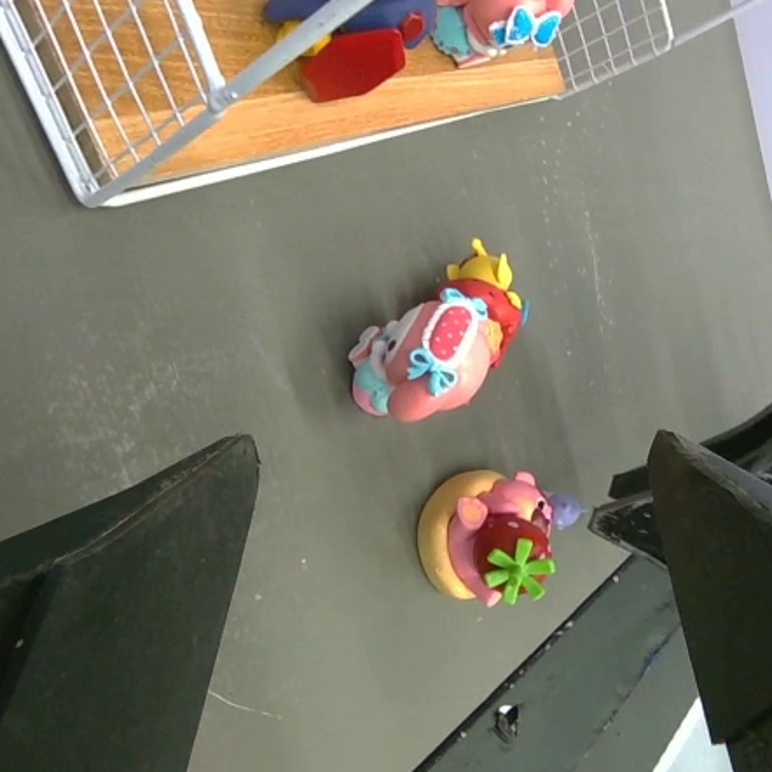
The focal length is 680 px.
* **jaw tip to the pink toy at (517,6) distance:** 0.221 m
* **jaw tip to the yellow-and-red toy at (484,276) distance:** 0.161 m
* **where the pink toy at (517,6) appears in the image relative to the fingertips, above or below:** above
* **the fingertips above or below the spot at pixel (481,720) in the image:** above
